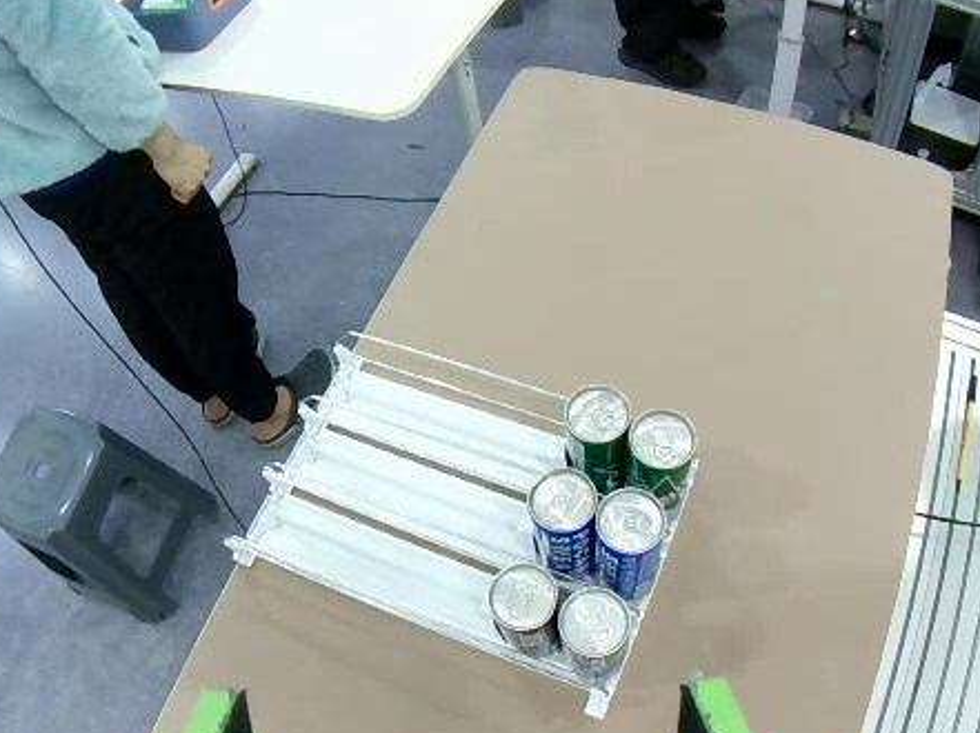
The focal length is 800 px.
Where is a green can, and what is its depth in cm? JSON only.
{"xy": [594, 412], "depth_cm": 61.4}
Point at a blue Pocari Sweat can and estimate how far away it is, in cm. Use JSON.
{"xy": [565, 498], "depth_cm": 58.5}
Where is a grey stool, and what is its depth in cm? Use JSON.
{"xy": [61, 467], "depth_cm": 142.4}
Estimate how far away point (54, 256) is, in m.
2.296
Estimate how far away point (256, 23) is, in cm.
119.2
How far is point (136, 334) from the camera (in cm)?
152.6
